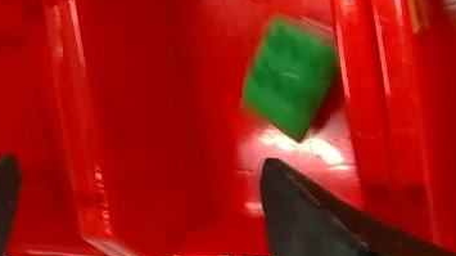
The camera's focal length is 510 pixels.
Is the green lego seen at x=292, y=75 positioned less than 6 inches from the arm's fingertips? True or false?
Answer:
True
